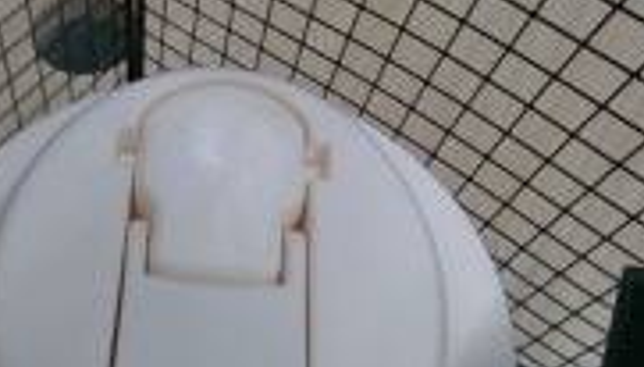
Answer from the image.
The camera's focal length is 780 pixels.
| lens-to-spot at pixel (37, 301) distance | 8.9 centimeters |
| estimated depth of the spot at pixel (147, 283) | 9.2 centimeters |
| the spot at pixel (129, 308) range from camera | 9.0 centimeters |
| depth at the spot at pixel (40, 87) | 33.1 centimeters |
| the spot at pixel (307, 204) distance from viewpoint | 10.3 centimeters |
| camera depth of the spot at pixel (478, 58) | 38.6 centimeters |
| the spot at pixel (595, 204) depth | 35.6 centimeters |
